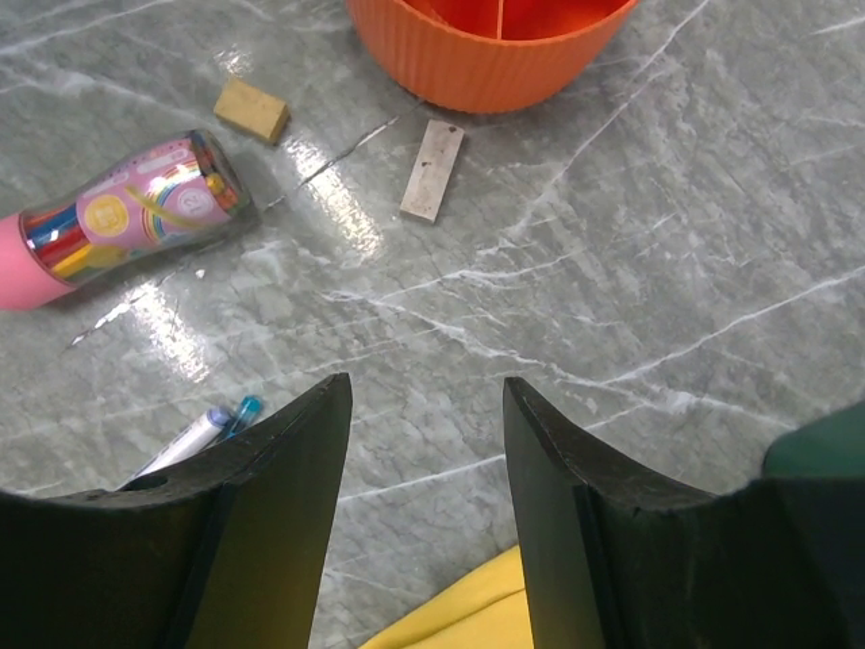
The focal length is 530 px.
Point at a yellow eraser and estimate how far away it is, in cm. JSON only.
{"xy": [260, 114], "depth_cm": 28.0}
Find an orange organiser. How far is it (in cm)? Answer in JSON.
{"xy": [466, 54], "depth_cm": 22.0}
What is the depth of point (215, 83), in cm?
29.0
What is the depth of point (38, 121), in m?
0.280
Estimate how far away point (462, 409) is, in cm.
30.0
